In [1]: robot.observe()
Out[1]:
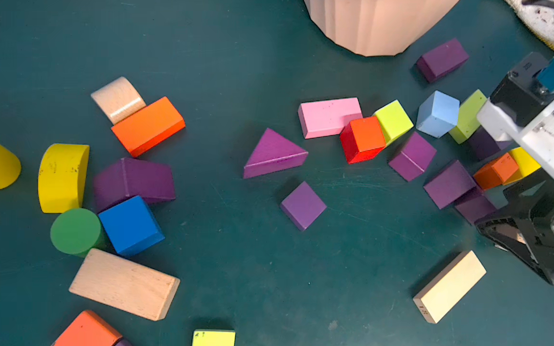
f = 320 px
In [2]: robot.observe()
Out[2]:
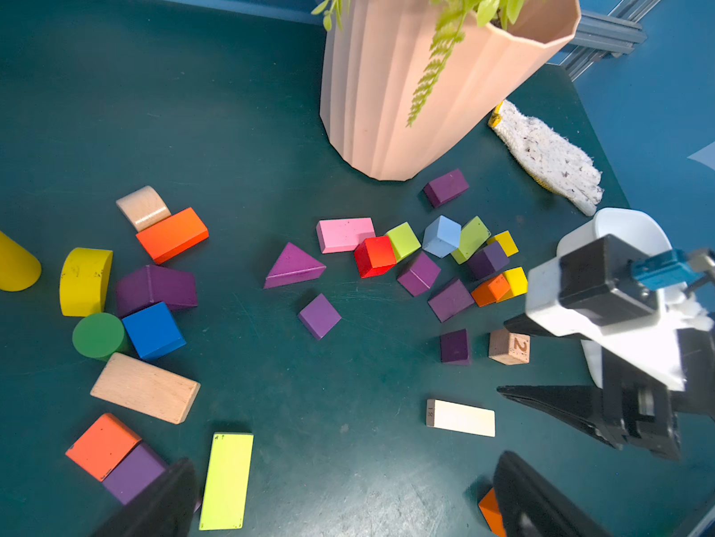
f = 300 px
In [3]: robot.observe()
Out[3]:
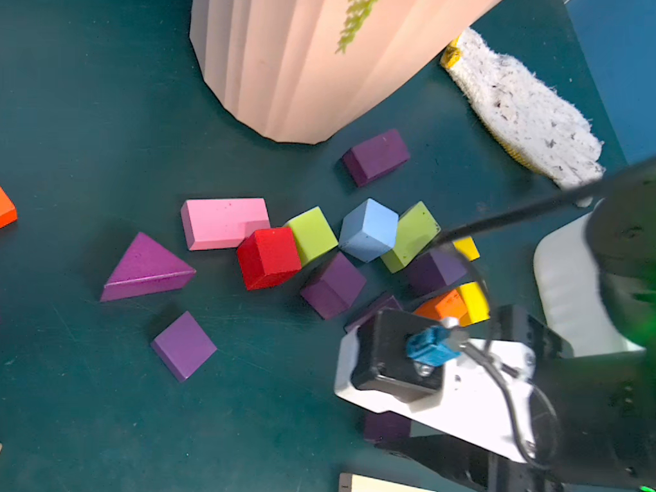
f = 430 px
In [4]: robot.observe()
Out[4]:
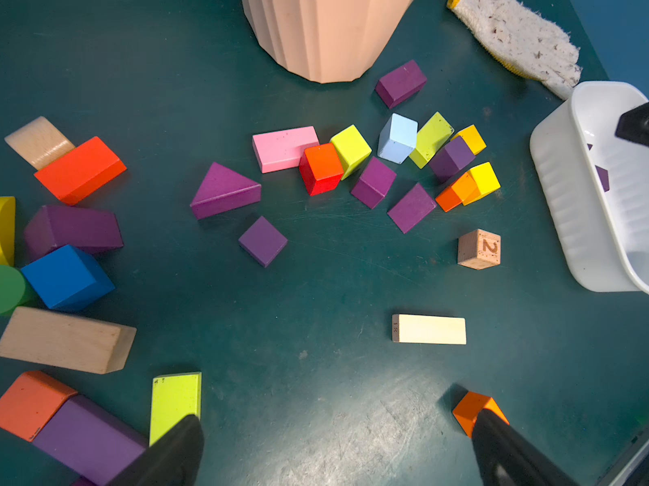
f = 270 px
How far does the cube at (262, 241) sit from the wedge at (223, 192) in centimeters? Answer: The vector from the wedge at (223, 192) to the cube at (262, 241) has a length of 4.7 cm.
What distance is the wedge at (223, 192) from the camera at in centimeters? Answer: The wedge at (223, 192) is at a depth of 22.3 cm.
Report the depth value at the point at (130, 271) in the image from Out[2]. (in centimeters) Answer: The depth of the point at (130, 271) in the image from Out[2] is 24.0 cm.
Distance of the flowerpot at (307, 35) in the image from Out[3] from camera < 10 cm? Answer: No
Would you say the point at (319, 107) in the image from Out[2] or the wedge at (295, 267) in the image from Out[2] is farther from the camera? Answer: From the camera's viewpoint, the farther of the point at (319, 107) in the image from Out[2] and the wedge at (295, 267) in the image from Out[2] is the point at (319, 107) in the image from Out[2].
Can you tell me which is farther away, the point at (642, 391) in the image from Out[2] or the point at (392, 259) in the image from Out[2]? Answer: Of the point at (642, 391) in the image from Out[2] and the point at (392, 259) in the image from Out[2], the more distant from the viewpoint is the point at (392, 259) in the image from Out[2].
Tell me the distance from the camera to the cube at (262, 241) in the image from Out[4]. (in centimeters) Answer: The cube at (262, 241) in the image from Out[4] sits 23.4 cm from the camera.
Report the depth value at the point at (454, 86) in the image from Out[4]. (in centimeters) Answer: Measured from the camera, the point at (454, 86) in the image from Out[4] is 35.7 cm away.
